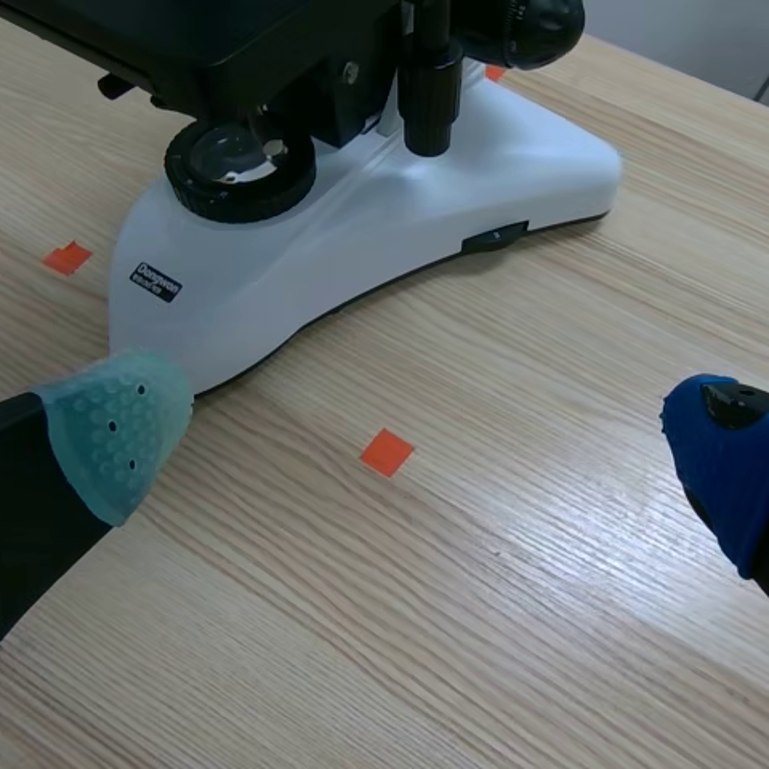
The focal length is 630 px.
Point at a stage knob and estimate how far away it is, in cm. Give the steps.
Pixel: (430, 93)
Edge pixels: (398, 78), (462, 78)
Apparent size = 462 − 398 = 64 px
True size ≈ 2.7 cm
Distance = focal length × true size ÷ apparent size = 630 × 2.7 ÷ 64 = 26.6 cm
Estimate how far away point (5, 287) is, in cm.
33.0
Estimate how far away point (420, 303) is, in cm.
34.8
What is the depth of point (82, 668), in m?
0.24
